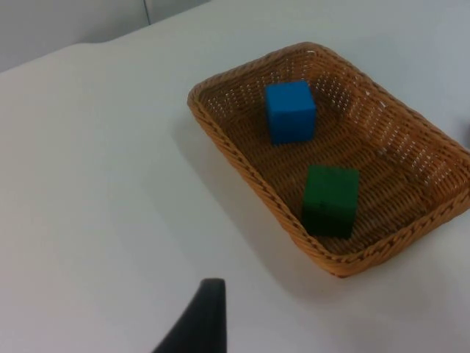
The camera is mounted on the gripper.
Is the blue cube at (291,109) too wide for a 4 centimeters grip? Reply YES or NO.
YES.
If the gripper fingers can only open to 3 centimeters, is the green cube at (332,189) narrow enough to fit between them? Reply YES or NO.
NO.
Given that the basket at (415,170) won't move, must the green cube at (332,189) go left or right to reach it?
Right.
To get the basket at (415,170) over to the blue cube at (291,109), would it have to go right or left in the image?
Left.
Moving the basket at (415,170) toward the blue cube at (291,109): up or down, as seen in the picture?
Up.
